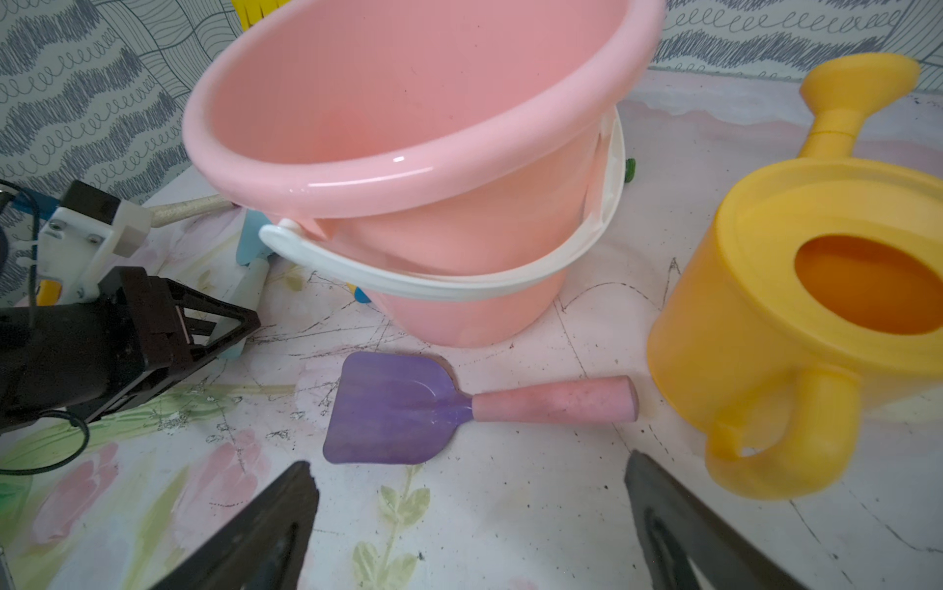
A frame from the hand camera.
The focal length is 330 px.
Question: How far should the end effector advance along its axis to be level with the yellow watering can near <797, 335>?
a: 3.5 centimetres
b: 5.1 centimetres
Answer: a: 3.5 centimetres

Question: In this picture, how far from the camera is the purple spade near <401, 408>?
a: 110.9 centimetres
b: 40.1 centimetres
c: 66.7 centimetres
d: 24.1 centimetres
Answer: d: 24.1 centimetres

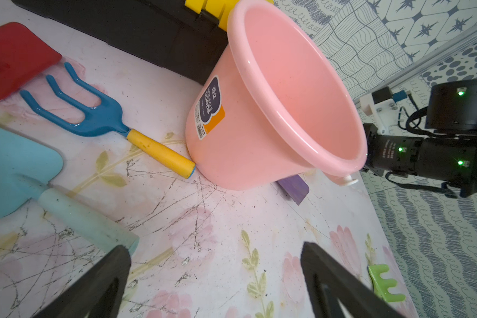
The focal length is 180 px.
Question: How far should the end effector advance along its axis to be level with the pink bucket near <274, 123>?
a: 25.5 centimetres
b: 13.7 centimetres
c: 7.4 centimetres
Answer: c: 7.4 centimetres

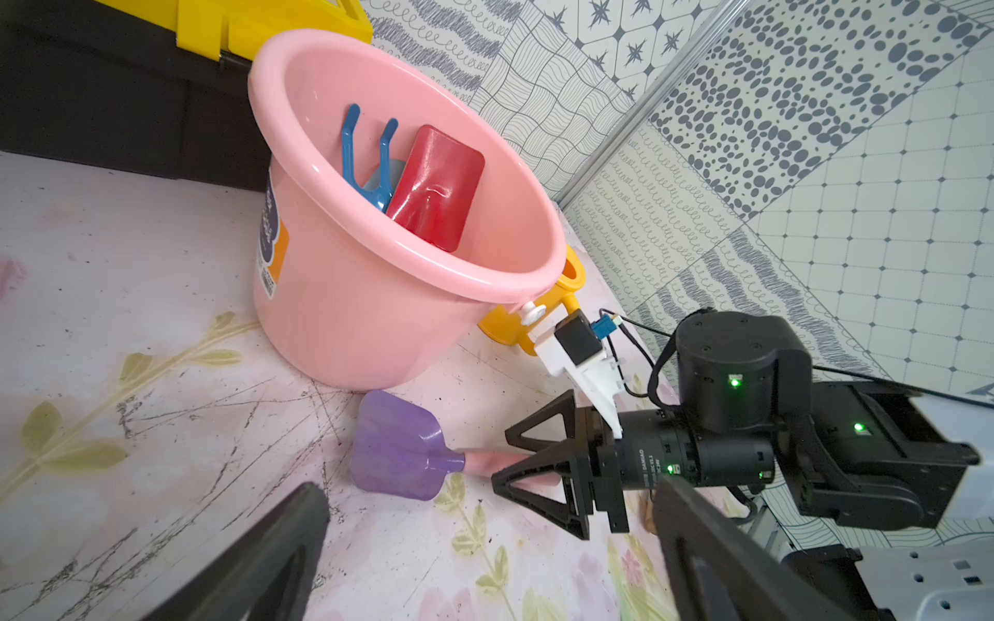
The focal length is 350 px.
Question: How far should the end effector advance along its axis to be level with the purple spade?
a: 1.9 centimetres
b: 3.5 centimetres
c: 6.6 centimetres
d: 12.4 centimetres
Answer: d: 12.4 centimetres

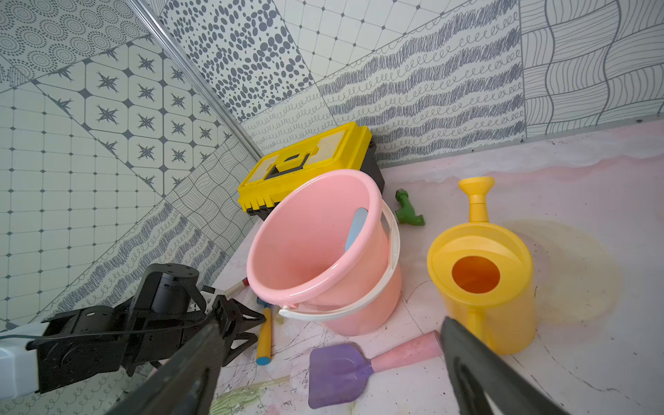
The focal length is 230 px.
Question: How far should the end effector advance along its axis to be level with the bucket near <330, 284>?
a: 12.2 centimetres
b: 31.6 centimetres
c: 7.5 centimetres
d: 19.6 centimetres
Answer: a: 12.2 centimetres

